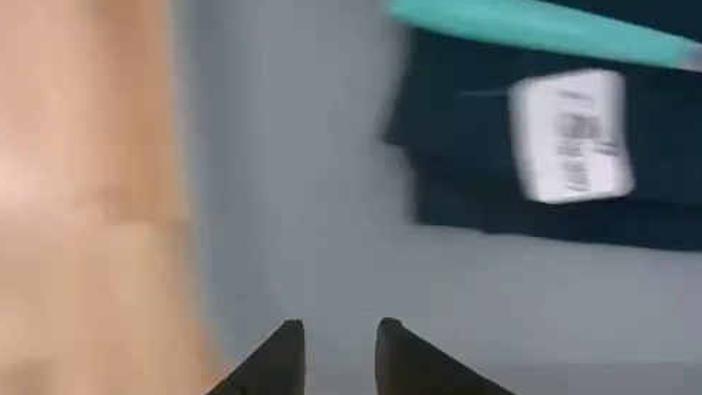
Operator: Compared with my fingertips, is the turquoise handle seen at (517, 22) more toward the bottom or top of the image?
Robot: Top.
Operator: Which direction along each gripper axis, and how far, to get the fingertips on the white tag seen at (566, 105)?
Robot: 100 mm right, 47 mm up and 103 mm forward.
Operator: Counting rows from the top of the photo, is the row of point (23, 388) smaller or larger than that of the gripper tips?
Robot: Larger.
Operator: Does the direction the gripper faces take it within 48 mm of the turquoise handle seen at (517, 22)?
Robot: No.
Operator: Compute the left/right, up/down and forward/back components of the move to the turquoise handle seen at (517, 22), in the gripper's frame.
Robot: 79 mm right, 79 mm up and 113 mm forward.
